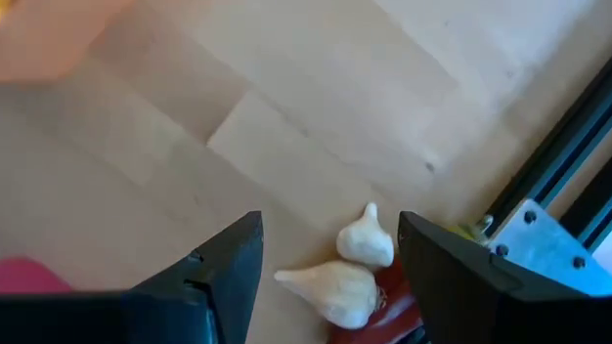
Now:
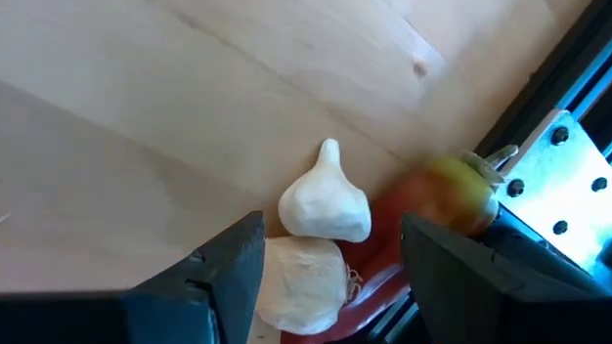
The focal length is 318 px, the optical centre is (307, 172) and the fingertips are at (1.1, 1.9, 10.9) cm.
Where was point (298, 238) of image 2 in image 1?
[347, 258]
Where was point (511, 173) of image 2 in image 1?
[497, 239]
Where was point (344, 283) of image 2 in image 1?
[375, 296]
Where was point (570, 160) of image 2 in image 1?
[544, 236]
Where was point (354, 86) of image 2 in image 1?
[389, 172]
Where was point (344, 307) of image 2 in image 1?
[374, 315]
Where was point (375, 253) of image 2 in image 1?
[399, 282]
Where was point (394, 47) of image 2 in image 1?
[413, 153]
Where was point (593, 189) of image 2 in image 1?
[574, 265]
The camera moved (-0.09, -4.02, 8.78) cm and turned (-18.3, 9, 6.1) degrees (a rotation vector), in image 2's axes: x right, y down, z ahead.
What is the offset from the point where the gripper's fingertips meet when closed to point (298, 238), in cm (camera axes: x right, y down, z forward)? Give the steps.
In image 1: (347, 258)
Lens distortion: small
With the camera's turn undone = (347, 258) rotated by (18.3, -9, -6.1) degrees = (299, 152)
Disparity in y = 152 - 238 = -86 px
Pixels from centre = 152 - 172 = -20 px
Depth = (focal length × move down - pixels from centre × move ahead) / disparity = (318 × (-4.02) - (-20) × 8.78) / (-86) = (-1278.36 - (-175.6)) / (-86) = -1102.76 / (-86) = 12.8 cm
Right of the camera = (x - centre x) × depth / focal length = (298 - 307) × 12.8 / 318 = -0.4 cm
Down from the camera = (y - centre y) × depth / focal length = (238 - 172) × 12.8 / 318 = 2.7 cm
From the fingertips = (right, down, depth) - fingertips = (-0.4, 2.7, 12.8) - (1.1, 1.9, 10.9) = (-1.5, 0.8, 1.9) cm
Is that point where the fingertips would close? maybe
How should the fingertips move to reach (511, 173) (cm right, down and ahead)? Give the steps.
In image 1: (497, 239)
Lens distortion: small
With the camera's turn undone = (497, 239) rotated by (18.3, -9, -6.1) degrees = (434, 119)
Disparity in x = 434 - 511 = -77 px
Pixels from centre = 434 - 307 = 127 px
Depth = (focal length × move right - pixels from centre × move ahead) / disparity = (318 × (-0.09) - 127 × 8.78) / (-77) = (-28.62 - 1115.06) / (-77) = -1143.68 / (-77) = 14.9 cm
Right of the camera = (x - centre x) × depth / focal length = (511 - 307) × 14.9 / 318 = 9.6 cm
Down from the camera = (y - centre y) × depth / focal length = (173 - 172) × 14.9 / 318 = 0.0 cm
From the fingertips = (right, down, depth) - fingertips = (9.6, 0.0, 14.9) - (1.1, 1.9, 10.9) = (8.5, -1.9, 4.0) cm
Is that point where the fingertips would close? no
